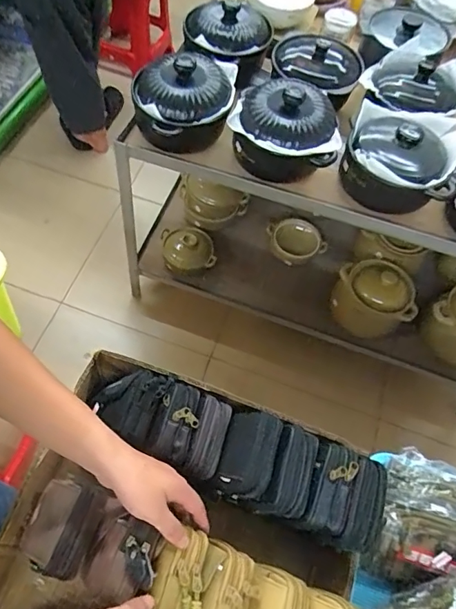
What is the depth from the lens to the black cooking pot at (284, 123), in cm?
101.6
